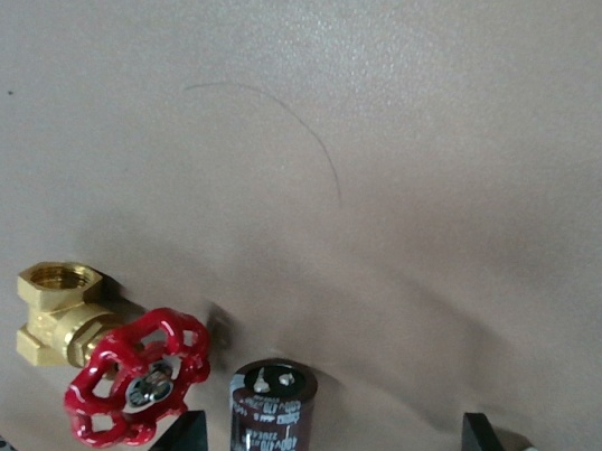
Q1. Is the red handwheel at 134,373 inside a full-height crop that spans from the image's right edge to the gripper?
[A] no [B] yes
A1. A

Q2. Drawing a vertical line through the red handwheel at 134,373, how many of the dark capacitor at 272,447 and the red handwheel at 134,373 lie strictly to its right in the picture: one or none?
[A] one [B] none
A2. A

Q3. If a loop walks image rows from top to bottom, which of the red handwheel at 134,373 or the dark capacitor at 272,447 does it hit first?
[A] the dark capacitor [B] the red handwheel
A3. B

